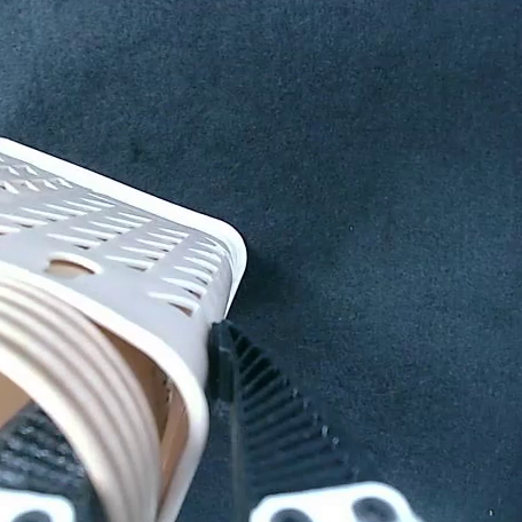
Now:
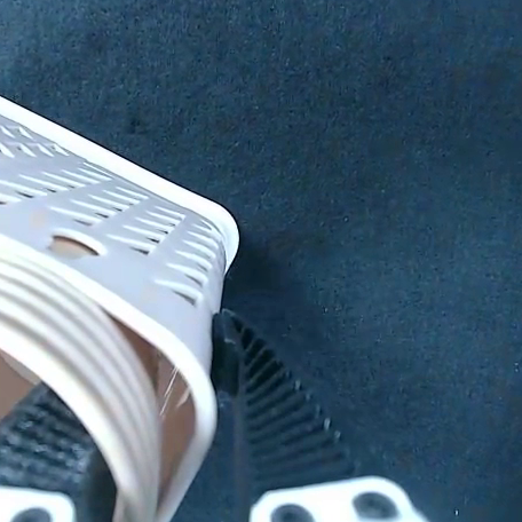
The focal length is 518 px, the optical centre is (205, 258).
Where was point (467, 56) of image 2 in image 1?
[457, 59]
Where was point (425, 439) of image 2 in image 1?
[452, 440]
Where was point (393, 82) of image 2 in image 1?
[385, 91]
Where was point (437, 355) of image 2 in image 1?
[457, 356]
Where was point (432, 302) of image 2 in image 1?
[446, 304]
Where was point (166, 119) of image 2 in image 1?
[167, 146]
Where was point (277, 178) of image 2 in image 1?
[280, 193]
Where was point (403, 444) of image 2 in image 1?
[430, 447]
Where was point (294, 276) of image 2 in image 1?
[305, 288]
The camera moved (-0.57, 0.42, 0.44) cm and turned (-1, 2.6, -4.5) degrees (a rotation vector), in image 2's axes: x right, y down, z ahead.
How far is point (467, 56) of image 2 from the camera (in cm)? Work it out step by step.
Match in image 1: (457, 59)
Lens distortion: small
Corrected for the turn = (457, 59) rotated by (1, -2.6, 4.5) degrees = (445, 72)
Parallax in x = 445 - 467 = -22 px
Pixels from centre = 445 - 205 = 240 px
Depth = (focal length · move right - pixels from centre · move ahead) / parallax = (518 · (-0.57) - 240 · 0.44) / (-22) = (-295.26 - 105.6) / (-22) = -400.86 / (-22) = 18.2 cm
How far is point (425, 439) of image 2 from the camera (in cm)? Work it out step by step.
Match in image 1: (452, 440)
Lens distortion: small
Corrected for the turn = (452, 440) rotated by (1, -2.6, 4.5) degrees = (408, 444)
Parallax in x = 408 - 425 = -17 px
Pixels from centre = 408 - 205 = 203 px
Depth = (focal length · move right - pixels from centre · move ahead) / parallax = (518 · (-0.57) - 203 · 0.44) / (-17) = (-295.26 - 89.32) / (-17) = -384.58 / (-17) = 22.6 cm
